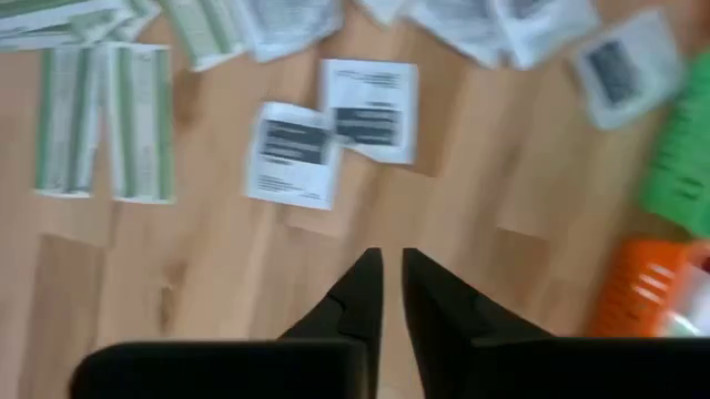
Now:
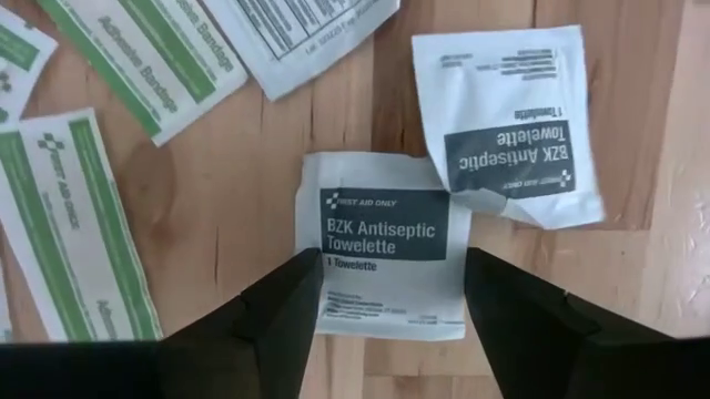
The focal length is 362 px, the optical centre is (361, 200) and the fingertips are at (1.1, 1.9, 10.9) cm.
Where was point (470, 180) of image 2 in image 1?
[343, 130]
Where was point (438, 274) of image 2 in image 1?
[322, 173]
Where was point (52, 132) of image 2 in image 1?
[146, 53]
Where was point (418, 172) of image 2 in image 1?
[319, 120]
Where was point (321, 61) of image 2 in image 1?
[286, 50]
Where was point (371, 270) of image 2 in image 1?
[286, 165]
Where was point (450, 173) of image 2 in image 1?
[333, 125]
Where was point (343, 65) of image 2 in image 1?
[297, 56]
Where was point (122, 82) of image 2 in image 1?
[184, 36]
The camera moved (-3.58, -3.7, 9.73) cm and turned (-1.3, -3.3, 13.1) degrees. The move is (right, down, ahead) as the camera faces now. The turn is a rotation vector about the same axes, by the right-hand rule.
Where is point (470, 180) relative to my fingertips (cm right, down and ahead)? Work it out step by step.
Same point in image 1: (343, 130)
Lens distortion: small
Without the rotation = (343, 130) rotated by (1.3, 3.3, -13.1) degrees = (347, 125)
Disparity in x = 347 - 470 = -123 px
Pixels from centre = 347 - 361 = -14 px
Depth = (focal length × move right - pixels from centre × move ahead) / disparity = (362 × (-3.58) - (-14) × 9.73) / (-123) = (-1295.96 - (-136.22)) / (-123) = -1159.74 / (-123) = 9.4 cm
Right of the camera = (x - centre x) × depth / focal length = (470 - 361) × 9.4 / 362 = 2.8 cm
Down from the camera = (y - centre y) × depth / focal length = (180 - 200) × 9.4 / 362 = -0.5 cm
Offset = (right, down, depth) - fingertips = (2.8, -0.5, 9.4) - (1.1, 1.9, 10.9) = (1.7, -2.4, -1.5) cm
Would closing now pinch that exact spot? no
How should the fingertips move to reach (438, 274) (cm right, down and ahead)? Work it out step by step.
Same point in image 1: (322, 173)
Lens distortion: small
Without the rotation = (322, 173) rotated by (1.3, 3.3, -13.1) degrees = (337, 172)
Disparity in y = 172 - 274 = -102 px
Pixels from centre = 172 - 200 = -28 px
Depth = (focal length × move down - pixels from centre × move ahead) / disparity = (362 × (-3.7) - (-28) × 9.73) / (-102) = (-1339.4 - (-272.44)) / (-102) = -1066.96 / (-102) = 10.5 cm
Right of the camera = (x - centre x) × depth / focal length = (438 - 361) × 10.5 / 362 = 2.2 cm
Down from the camera = (y - centre y) × depth / focal length = (274 - 200) × 10.5 / 362 = 2.1 cm
Offset = (right, down, depth) - fingertips = (2.2, 2.1, 10.5) - (1.1, 1.9, 10.9) = (1.1, 0.2, -0.4) cm
Would closing now pinch that exact spot? yes
